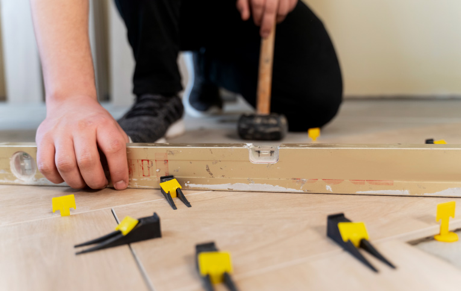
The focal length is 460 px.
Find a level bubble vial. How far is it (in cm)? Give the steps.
Position in the image: (23, 165)
Opposite edges: (14, 153), (31, 179)
Size in pixels = √((31 - 14)² + (179 - 153)²) = 31 px
True size ≈ 3.9 cm
Depth = focal length × true size / size in pixels = 460 × 3.9 / 31 = 57.9 cm
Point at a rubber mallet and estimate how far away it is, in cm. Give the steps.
Position in the image: (263, 114)
Opposite edges: (261, 139), (274, 25)
Size in pixels = √((274 - 261)² + (139 - 25)²) = 115 px
True size ≈ 22.3 cm
Depth = focal length × true size / size in pixels = 460 × 22.3 / 115 = 89.2 cm
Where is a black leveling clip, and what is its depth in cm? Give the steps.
Position in the image: (126, 233)
Opposite edges: (75, 253), (159, 222)
Size in pixels = √((159 - 75)² + (253 - 222)²) = 90 px
True size ≈ 8.3 cm
Depth = focal length × true size / size in pixels = 460 × 8.3 / 90 = 42.4 cm
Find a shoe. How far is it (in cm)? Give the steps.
Position in the image: (153, 118)
Opposite edges: (120, 126), (183, 111)
Size in pixels = √((183 - 120)² + (126 - 111)²) = 65 px
True size ≈ 11.3 cm
Depth = focal length × true size / size in pixels = 460 × 11.3 / 65 = 80.0 cm
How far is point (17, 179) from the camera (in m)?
0.592
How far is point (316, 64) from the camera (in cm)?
99.3
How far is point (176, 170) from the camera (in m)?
0.562
